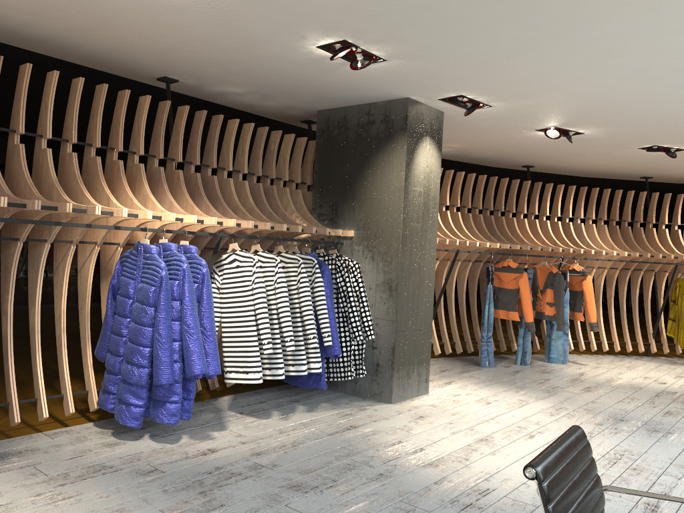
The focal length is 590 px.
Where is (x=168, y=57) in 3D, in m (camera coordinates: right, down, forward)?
(-1.34, -1.46, 4.58)

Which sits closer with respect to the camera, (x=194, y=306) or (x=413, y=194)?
(x=194, y=306)

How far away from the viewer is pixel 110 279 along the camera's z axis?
4603mm

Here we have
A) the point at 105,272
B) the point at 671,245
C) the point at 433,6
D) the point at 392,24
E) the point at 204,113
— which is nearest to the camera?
the point at 433,6

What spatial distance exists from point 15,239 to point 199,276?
123 cm

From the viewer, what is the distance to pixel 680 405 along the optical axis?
593 cm

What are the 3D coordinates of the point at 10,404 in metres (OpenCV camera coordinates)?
(-2.22, 1.06, 3.96)

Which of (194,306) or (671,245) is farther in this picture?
(671,245)

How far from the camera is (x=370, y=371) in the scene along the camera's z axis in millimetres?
5509

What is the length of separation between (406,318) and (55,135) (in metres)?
6.81

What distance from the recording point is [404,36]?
387cm

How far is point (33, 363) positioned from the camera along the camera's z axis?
4175 mm

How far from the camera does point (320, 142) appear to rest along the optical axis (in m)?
6.02

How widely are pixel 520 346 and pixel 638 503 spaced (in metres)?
4.31

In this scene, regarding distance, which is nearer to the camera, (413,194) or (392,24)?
(392,24)

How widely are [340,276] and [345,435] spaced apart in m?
1.46

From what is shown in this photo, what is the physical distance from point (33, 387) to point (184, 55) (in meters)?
3.22

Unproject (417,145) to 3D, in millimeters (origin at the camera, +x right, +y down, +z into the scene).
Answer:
(697, -931, 5491)

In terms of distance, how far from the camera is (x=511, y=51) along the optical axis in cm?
404

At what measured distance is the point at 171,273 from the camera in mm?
4050

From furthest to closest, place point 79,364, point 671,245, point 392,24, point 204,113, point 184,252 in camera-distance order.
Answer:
1. point 671,245
2. point 79,364
3. point 204,113
4. point 184,252
5. point 392,24

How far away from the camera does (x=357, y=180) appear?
18.7 feet

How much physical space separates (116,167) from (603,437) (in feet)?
14.3
